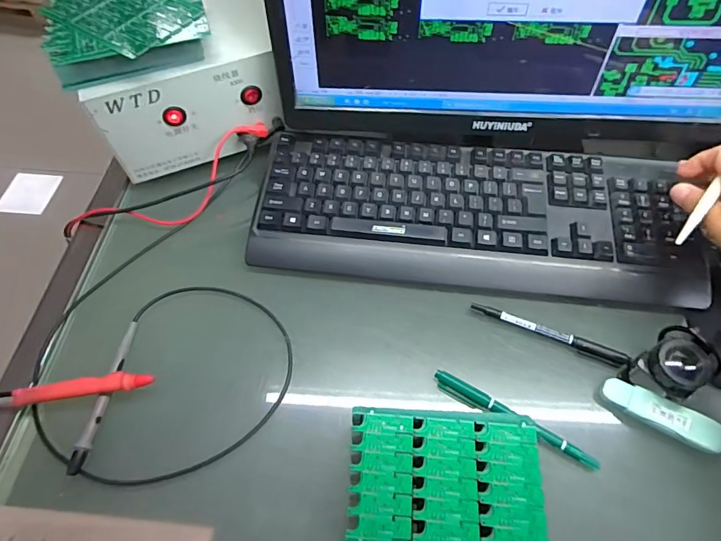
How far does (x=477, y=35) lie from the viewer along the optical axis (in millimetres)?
383

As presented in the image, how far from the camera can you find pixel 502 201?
44.1 centimetres

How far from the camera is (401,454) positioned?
307mm

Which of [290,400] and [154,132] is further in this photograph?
[154,132]

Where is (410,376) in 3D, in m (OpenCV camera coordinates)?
(0.045, 0.094, 0.393)

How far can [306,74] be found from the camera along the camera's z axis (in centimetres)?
42.5

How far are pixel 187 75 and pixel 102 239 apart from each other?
0.639 feet

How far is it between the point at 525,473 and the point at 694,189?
28.7 cm

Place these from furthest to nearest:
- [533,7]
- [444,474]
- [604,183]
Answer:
[604,183], [533,7], [444,474]

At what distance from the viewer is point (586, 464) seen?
345mm

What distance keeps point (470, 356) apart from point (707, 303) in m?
0.227

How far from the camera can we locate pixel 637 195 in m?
0.439

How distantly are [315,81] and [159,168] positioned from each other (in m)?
0.205

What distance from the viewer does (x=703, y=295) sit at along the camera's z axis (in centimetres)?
40.9

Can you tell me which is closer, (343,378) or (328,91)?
(343,378)

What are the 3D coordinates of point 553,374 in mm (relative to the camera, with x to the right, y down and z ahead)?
(171, 92, 392)

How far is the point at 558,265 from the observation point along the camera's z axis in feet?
1.367

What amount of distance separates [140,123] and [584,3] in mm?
416

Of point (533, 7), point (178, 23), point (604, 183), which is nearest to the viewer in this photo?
point (533, 7)

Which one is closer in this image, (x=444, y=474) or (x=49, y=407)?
(x=444, y=474)

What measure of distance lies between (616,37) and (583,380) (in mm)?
295

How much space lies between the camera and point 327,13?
0.382m

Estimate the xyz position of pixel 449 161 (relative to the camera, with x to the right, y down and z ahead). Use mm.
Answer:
(94, -115, 465)
